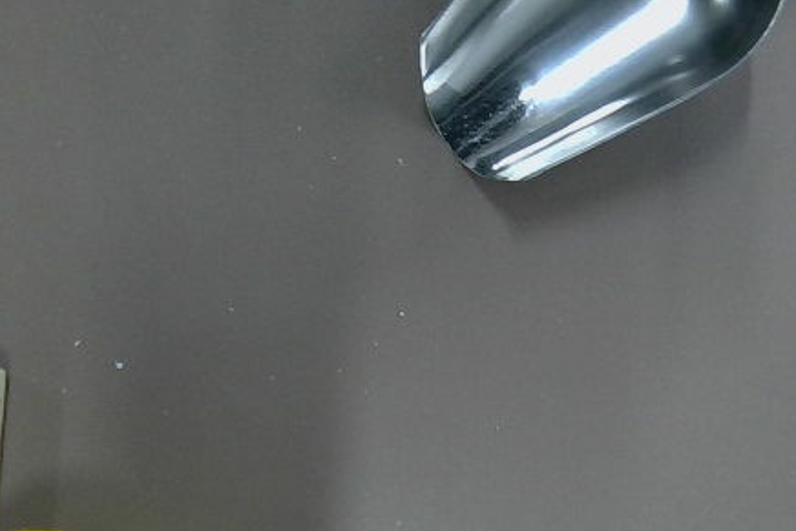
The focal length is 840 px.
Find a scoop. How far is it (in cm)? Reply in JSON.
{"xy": [599, 39], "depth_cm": 32.8}
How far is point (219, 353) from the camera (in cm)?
35.2
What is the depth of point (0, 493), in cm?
35.1
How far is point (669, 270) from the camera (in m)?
0.352
